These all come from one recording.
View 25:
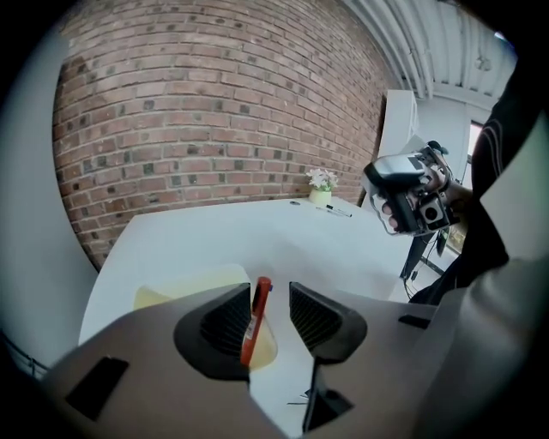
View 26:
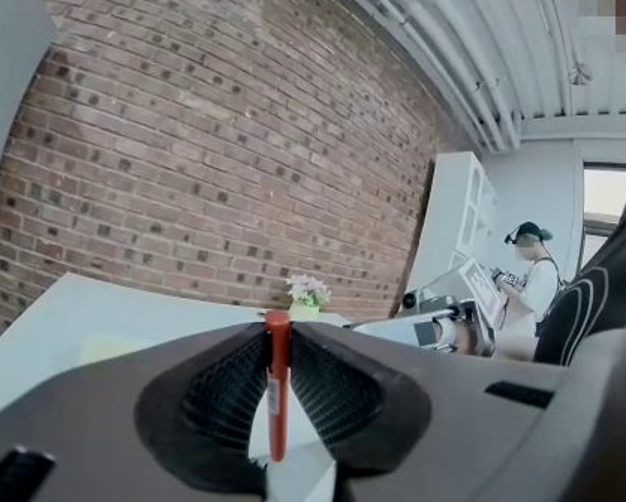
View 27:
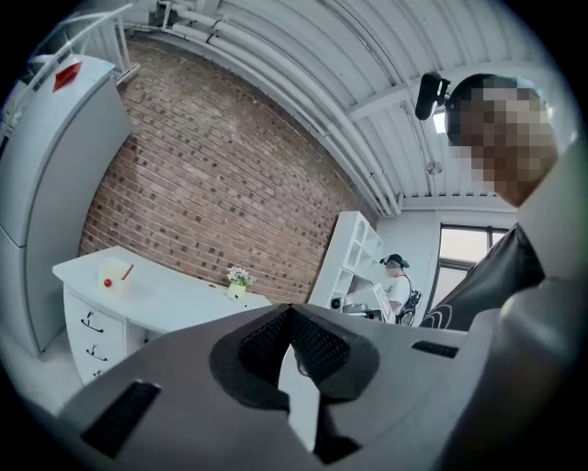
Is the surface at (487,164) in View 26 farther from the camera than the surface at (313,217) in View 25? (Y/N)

Y.

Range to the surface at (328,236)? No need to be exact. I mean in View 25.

0.41m.

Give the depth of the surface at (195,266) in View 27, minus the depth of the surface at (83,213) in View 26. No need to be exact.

0.37m.

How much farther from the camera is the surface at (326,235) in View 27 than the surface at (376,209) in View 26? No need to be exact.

0.38m.

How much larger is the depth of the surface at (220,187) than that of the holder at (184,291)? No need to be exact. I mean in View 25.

0.34m.

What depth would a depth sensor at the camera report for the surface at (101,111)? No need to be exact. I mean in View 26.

0.45m.

